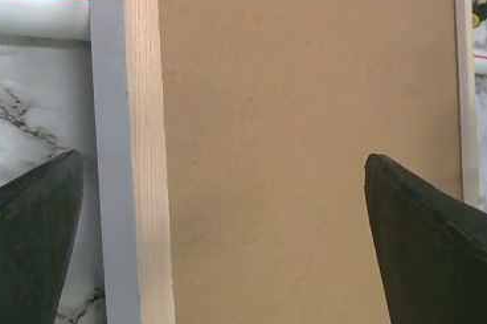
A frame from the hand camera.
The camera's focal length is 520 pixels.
Determine the left-right offset of the backing board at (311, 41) from the fingertips. A rough figure will do. Don't use digits. right four centimetres
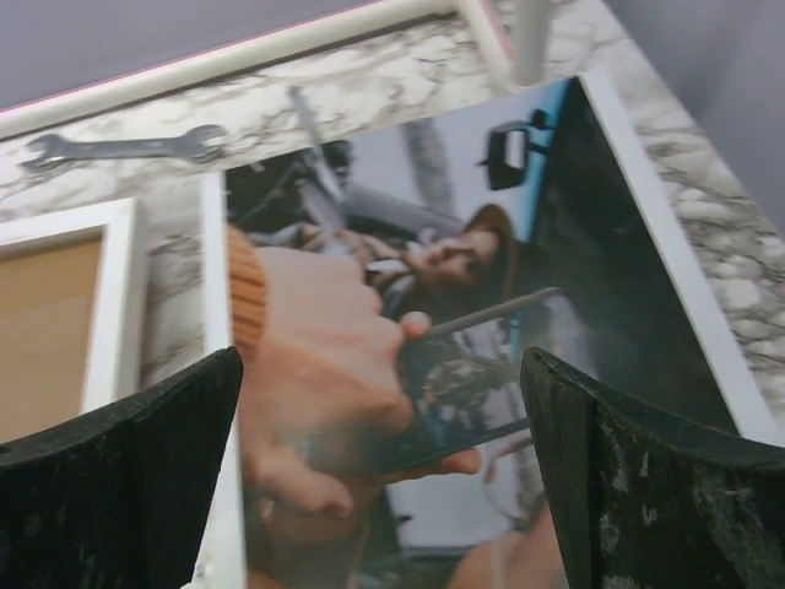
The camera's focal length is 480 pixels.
Determine the left-right offset of the brown backing board at (47, 285) from the fingertips. A rough figure will do. Don't use digits. left twenty-four centimetres
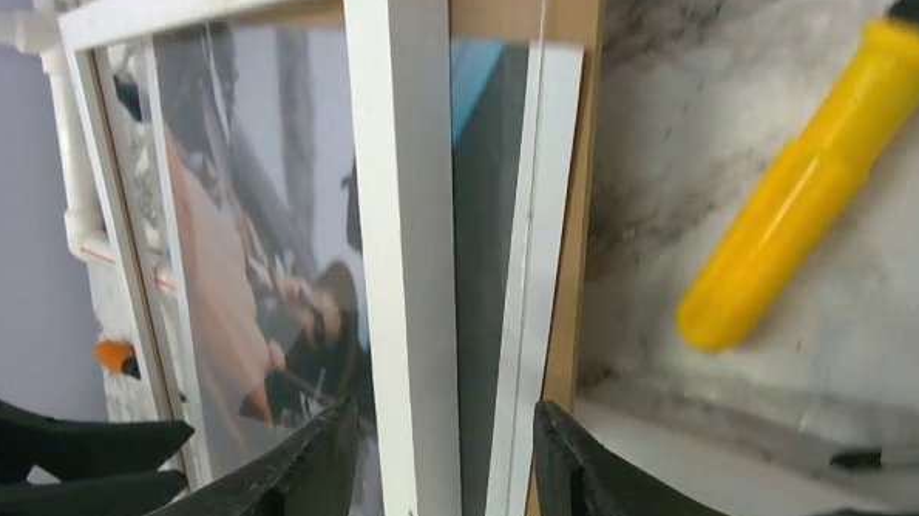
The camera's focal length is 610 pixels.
Determine the left-right offset of the yellow screwdriver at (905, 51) from the fingertips. A rough figure will do. Don't use digits. right nine centimetres
